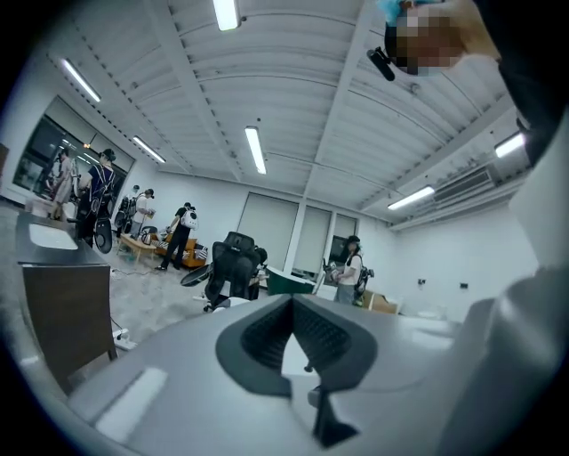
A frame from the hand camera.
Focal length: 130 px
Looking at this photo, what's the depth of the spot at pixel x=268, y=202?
I'd estimate 384 cm.
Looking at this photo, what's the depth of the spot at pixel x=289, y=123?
I'd estimate 169 cm.
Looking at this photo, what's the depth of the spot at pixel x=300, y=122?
I'd estimate 164 cm.
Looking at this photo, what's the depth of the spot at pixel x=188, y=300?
I'd estimate 156 cm.
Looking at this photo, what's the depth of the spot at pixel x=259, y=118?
I'd estimate 167 cm.
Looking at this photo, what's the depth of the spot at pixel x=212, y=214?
I'd estimate 363 cm.
